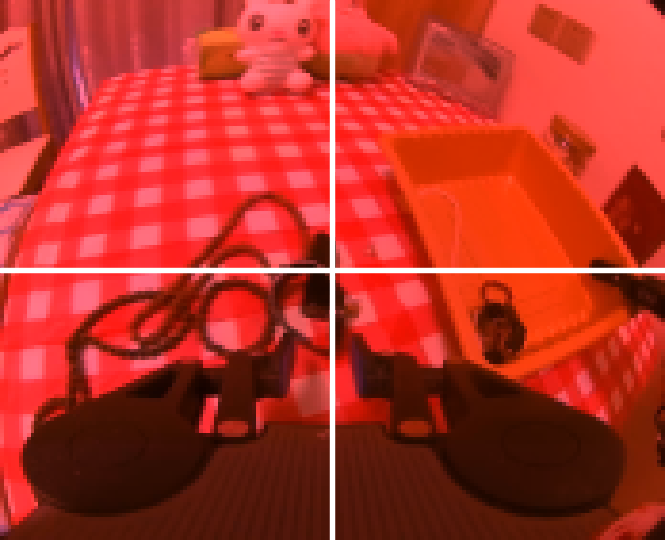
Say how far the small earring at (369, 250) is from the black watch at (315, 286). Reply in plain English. It's about 0.078 m.
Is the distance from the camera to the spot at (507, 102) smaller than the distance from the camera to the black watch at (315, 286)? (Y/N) N
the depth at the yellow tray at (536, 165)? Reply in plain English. 0.293 m.
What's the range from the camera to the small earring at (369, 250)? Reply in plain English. Somewhere near 0.280 m.
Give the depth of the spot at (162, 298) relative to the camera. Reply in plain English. Roughly 0.207 m from the viewpoint.
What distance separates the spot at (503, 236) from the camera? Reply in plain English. The spot at (503, 236) sits about 0.298 m away.
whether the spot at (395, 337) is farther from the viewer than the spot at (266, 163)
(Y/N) N
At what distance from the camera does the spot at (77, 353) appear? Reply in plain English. 0.166 m from the camera.
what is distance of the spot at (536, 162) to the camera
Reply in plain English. The camera is 0.291 m from the spot at (536, 162).
